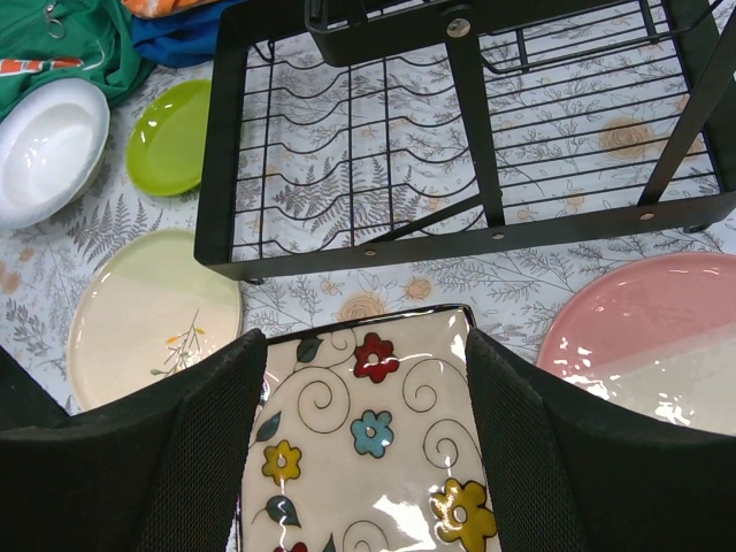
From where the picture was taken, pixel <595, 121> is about 15 inches away.
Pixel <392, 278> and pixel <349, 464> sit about 6 inches from each other.
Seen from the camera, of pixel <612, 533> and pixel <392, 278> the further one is pixel <392, 278>.
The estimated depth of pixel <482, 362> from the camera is 5 inches.
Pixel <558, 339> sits 13 inches from the camera.
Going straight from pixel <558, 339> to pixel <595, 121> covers 8 inches.
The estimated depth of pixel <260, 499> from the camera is 14 inches.
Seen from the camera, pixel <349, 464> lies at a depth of 14 inches.
